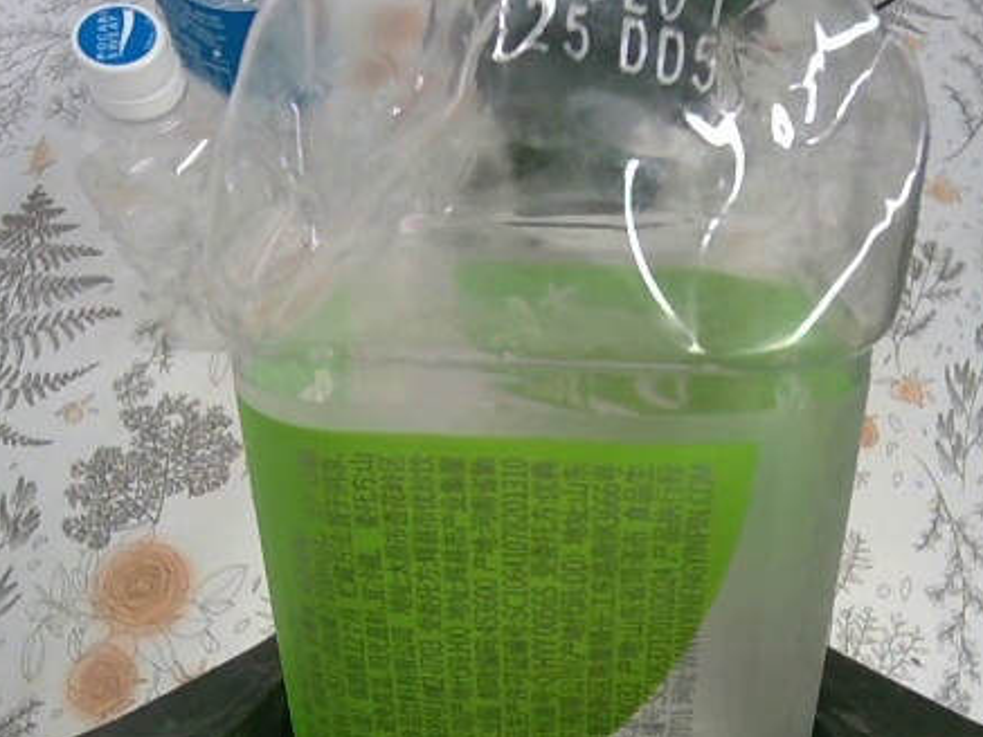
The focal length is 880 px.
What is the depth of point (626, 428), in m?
0.062
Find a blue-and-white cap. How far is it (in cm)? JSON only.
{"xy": [127, 55], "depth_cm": 28.3}
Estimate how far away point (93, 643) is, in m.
0.367
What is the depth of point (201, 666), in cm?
36.8
